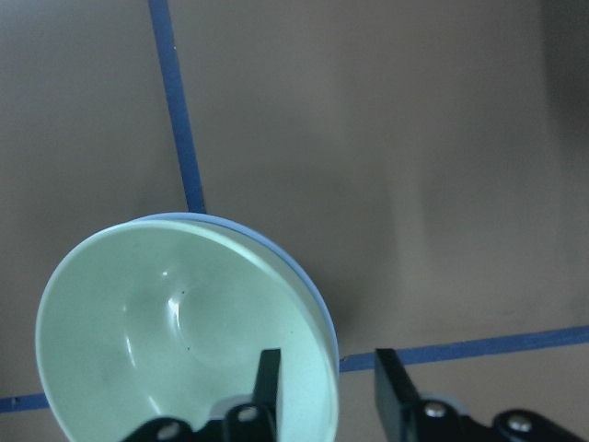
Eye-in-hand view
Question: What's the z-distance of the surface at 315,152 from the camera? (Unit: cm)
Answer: approximately 22.8cm

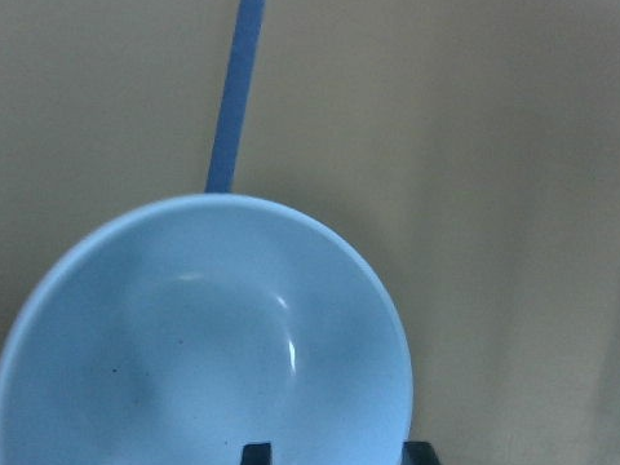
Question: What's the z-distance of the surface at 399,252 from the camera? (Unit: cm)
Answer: approximately 26.7cm

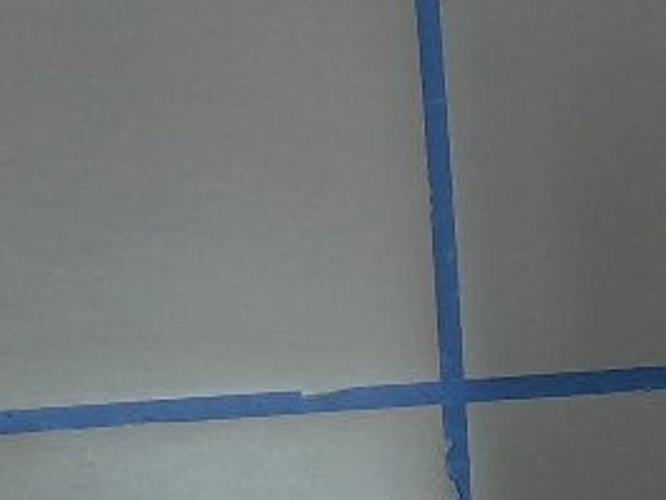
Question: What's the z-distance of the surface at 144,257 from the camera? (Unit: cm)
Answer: approximately 50.2cm

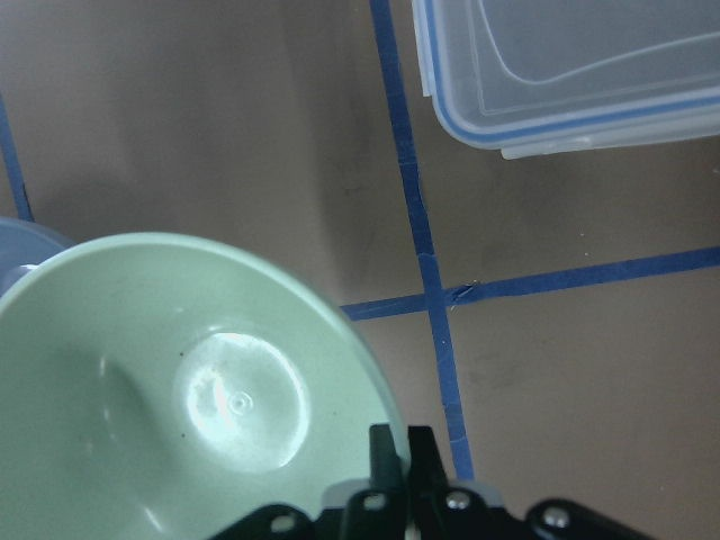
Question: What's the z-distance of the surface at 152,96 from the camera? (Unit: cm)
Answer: approximately 30.1cm

